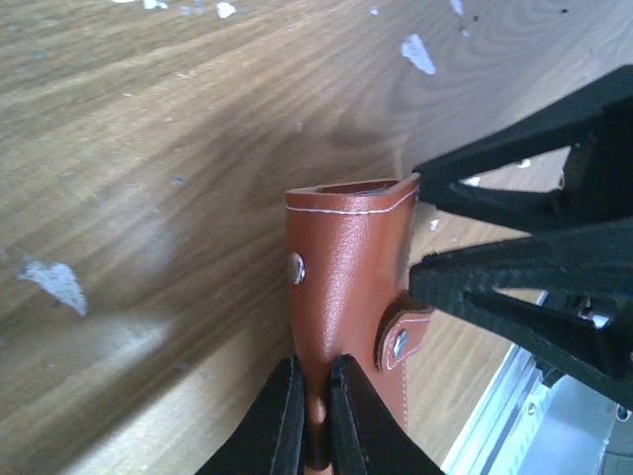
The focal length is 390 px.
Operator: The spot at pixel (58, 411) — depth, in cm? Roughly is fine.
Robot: 8cm
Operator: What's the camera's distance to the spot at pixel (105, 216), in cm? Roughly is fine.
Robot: 8cm
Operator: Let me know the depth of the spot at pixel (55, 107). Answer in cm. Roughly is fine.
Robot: 7cm
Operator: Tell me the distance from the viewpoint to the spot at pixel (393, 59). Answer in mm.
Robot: 134mm
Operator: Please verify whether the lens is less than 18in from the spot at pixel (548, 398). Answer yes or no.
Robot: yes
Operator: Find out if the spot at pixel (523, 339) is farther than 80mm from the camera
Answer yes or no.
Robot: yes
